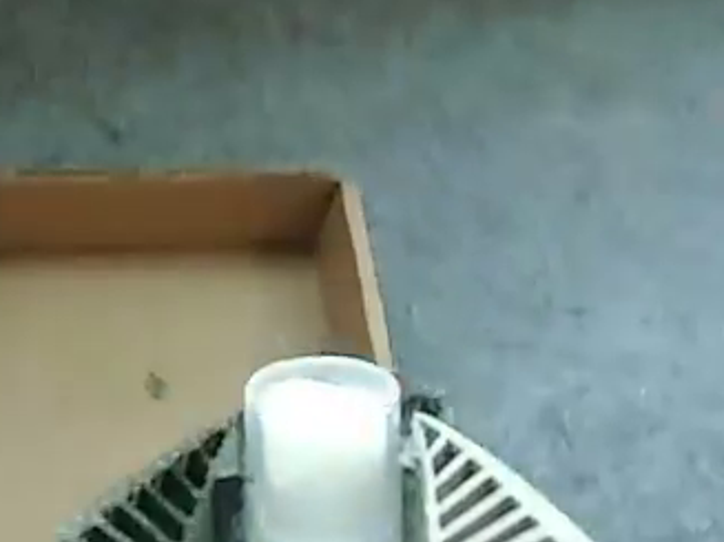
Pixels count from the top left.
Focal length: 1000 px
What distance is the surface at (x=477, y=204) from the camera at? Round it. Don't use digits.
Forty centimetres.
between the surface at (x=534, y=153) and the brown cardboard box at (x=120, y=209) which is further from camera
The surface at (x=534, y=153).
Tell me by how much the surface at (x=384, y=131) is farther from the camera than the surface at (x=213, y=370). Round it. Don't use digits.
Eight centimetres.
